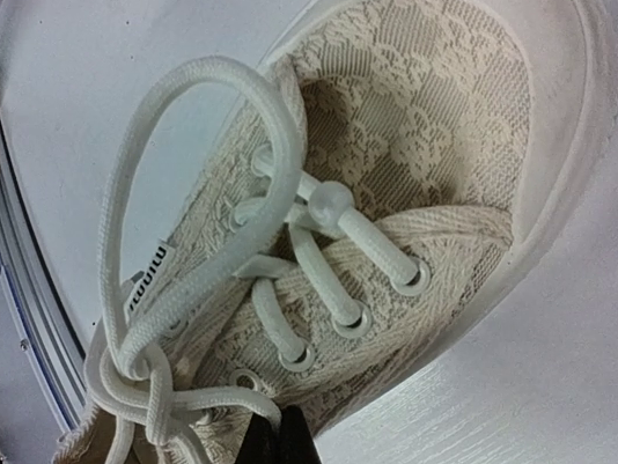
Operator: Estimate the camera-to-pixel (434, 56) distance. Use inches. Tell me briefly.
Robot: Seen from the camera, pixel (434, 56) lies at a depth of 3.1 inches.
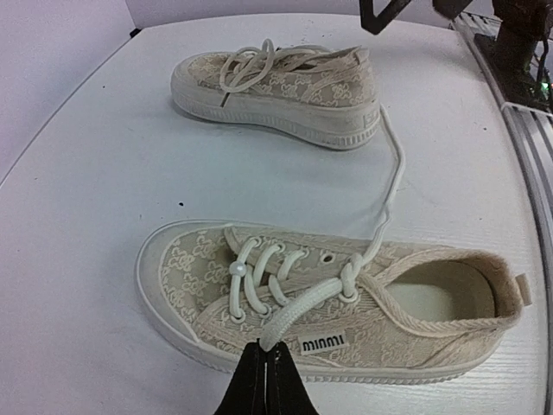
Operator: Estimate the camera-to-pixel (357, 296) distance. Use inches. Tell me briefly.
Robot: Seen from the camera, pixel (357, 296) lies at a depth of 4.9 inches.
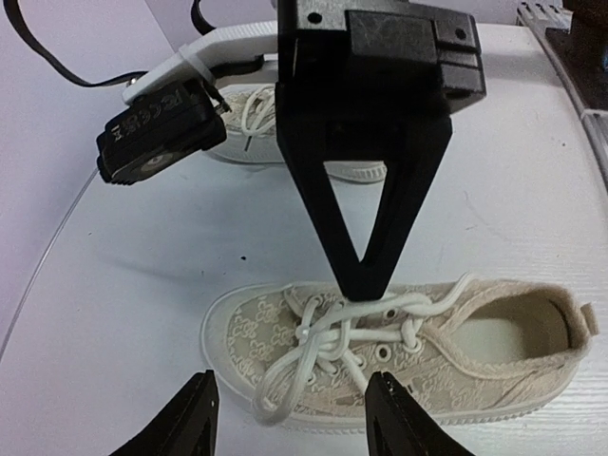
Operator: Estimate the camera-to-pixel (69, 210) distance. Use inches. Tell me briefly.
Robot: Seen from the camera, pixel (69, 210) lies at a depth of 18.2 inches.
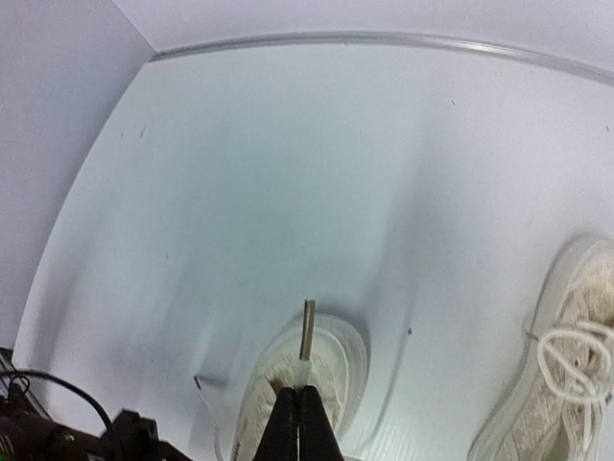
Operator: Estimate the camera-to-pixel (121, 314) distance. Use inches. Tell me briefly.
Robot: Seen from the camera, pixel (121, 314) lies at a depth of 15.3 inches.
